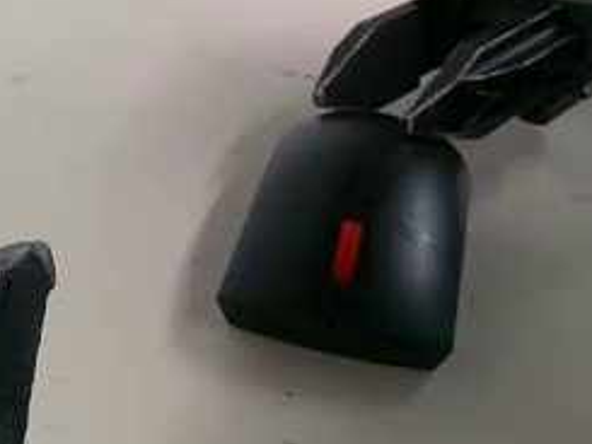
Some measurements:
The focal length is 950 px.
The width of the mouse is 6.0 cm.
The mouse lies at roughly 24.2 cm from the camera.
